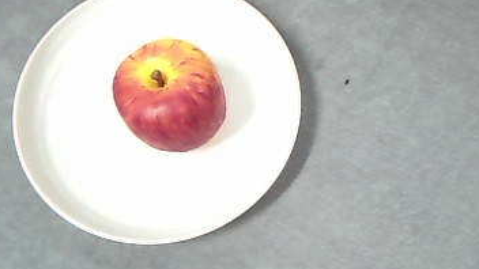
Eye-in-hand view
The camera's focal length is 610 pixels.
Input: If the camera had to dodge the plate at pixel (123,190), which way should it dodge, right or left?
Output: right
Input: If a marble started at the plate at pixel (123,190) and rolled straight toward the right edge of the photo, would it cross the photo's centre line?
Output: yes
